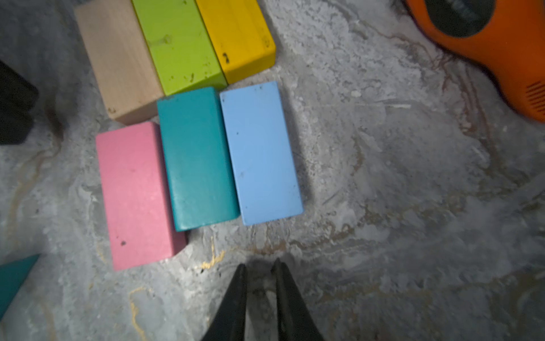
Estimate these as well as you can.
In this picture, how far from the camera is the point at column 38, row 28?
(a) 11 centimeters
(b) 18 centimeters
a
How far does the point at column 46, row 63 lie from the point of view of this shot?
(a) 11 centimeters
(b) 17 centimeters
a
Checking: how far is the point at column 46, row 63 from the point at column 63, row 286?
(a) 6 centimeters
(b) 11 centimeters
b
Distance of the point at column 38, row 28 relative to the point at column 86, row 157?
(a) 8 centimeters
(b) 4 centimeters
a
At what distance from the camera does the point at column 53, row 125 appear?
(a) 30 centimeters
(b) 18 centimeters
(c) 52 centimeters
(d) 10 centimeters
d
If you stretched a string from the point at column 414, row 65 straight to the point at column 53, row 125, how long would it be?
(a) 39 centimeters
(b) 76 centimeters
(c) 20 centimeters
(d) 10 centimeters
c
How much distance separates the camera from the point at column 63, row 286?
(a) 10 centimeters
(b) 5 centimeters
(c) 2 centimeters
a
I'm checking: the point at column 414, row 65 further than 20 centimeters from the camera?
(a) Yes
(b) No
b
